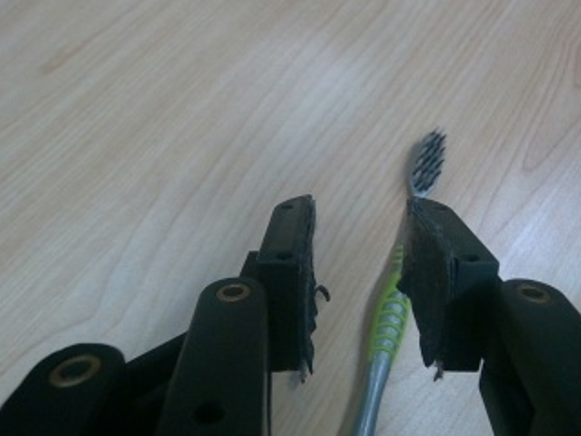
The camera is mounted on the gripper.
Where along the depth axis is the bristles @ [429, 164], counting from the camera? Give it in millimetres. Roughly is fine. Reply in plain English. It's about 169 mm away.
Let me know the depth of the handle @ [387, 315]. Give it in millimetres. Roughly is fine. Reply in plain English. 158 mm or so.
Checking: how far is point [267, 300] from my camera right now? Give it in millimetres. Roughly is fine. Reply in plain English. Around 80 mm.
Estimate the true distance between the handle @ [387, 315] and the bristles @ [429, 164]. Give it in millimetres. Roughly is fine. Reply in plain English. Best guess: 68 mm.
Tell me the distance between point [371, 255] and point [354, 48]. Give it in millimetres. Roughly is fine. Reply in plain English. About 110 mm, straight-line.
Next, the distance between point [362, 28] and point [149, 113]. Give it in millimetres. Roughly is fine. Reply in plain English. Around 118 mm.
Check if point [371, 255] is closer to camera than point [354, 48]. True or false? true
